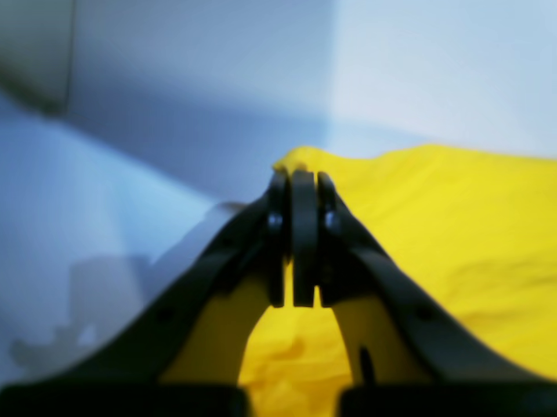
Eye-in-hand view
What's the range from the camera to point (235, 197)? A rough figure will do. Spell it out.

Twenty-three centimetres

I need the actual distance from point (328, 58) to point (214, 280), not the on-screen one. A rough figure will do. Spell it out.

Twenty-two centimetres

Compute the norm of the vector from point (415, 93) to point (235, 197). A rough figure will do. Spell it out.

Sixteen centimetres

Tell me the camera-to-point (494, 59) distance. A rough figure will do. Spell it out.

Twenty-four centimetres

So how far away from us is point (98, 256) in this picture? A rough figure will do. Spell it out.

Twenty-two centimetres

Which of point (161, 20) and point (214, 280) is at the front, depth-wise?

Point (214, 280)

